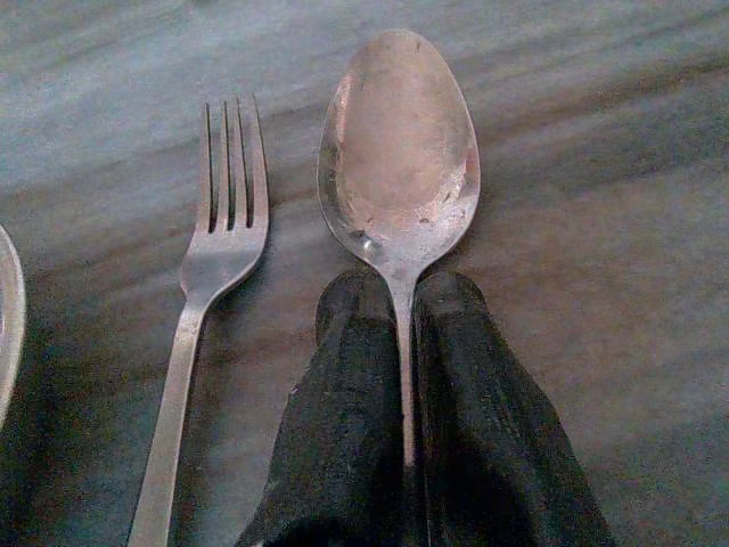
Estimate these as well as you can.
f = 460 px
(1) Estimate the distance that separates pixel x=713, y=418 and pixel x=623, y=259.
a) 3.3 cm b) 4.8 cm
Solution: a
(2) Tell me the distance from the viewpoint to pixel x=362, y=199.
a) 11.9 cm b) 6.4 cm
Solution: a
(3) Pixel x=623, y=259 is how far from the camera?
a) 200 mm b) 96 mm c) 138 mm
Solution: b
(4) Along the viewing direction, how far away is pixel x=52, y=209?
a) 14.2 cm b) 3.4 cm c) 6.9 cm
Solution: a
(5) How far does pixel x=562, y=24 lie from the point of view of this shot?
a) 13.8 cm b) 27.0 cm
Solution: a
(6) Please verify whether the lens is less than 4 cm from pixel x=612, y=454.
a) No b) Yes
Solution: a
